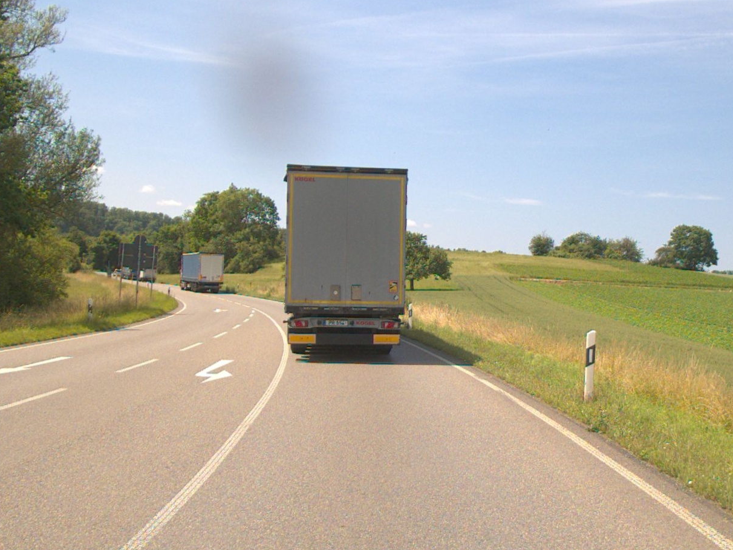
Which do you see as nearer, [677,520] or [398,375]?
[677,520]

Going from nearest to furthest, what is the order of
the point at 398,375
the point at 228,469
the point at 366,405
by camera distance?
the point at 228,469 < the point at 366,405 < the point at 398,375

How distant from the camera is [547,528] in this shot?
6319 millimetres

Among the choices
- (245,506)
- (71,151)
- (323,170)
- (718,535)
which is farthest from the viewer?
(71,151)

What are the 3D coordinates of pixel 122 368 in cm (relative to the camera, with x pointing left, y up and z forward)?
(446, -164, 1831)

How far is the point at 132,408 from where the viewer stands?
12.8 m

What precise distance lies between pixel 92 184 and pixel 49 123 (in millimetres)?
8531

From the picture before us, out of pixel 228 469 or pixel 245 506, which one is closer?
pixel 245 506

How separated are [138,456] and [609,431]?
5123mm

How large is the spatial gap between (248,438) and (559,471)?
353 centimetres

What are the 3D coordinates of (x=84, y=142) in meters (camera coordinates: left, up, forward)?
(13.90, 6.26, 49.87)

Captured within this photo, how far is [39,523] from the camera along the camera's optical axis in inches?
259

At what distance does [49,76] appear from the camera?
45.4 metres

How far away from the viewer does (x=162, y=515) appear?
6.76 meters

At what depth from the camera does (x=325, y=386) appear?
52.0 feet

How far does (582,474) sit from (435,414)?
171 inches

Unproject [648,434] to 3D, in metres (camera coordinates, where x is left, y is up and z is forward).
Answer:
(-3.00, -1.63, 10.21)

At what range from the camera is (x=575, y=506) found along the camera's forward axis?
6.96 metres

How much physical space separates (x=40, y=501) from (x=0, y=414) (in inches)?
203

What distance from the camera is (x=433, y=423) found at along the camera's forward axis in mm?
11480

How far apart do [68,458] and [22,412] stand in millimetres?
3456

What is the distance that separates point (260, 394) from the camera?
14581mm

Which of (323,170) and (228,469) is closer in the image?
(228,469)
